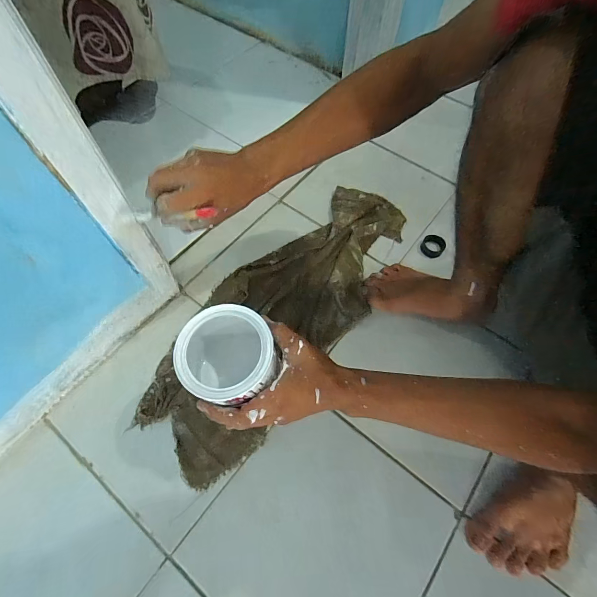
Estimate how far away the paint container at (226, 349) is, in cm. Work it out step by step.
Opposite edges: (172, 358), (279, 358)
Actual span ≈ 13.3 cm
Span in pixels = 279 - 172 = 107 px
Focal length ≈ 340 px
Depth = focal length · actual span / span in pixels = 340 · 13.3 / 107 = 42.3 cm
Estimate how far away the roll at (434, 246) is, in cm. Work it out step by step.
Opposite edges: (419, 246), (446, 246)
Actual span ≈ 5.7 cm
Span in pixels = 446 - 419 = 27 px
Depth = focal length · actual span / span in pixels = 340 · 5.7 / 27 = 71.8 cm
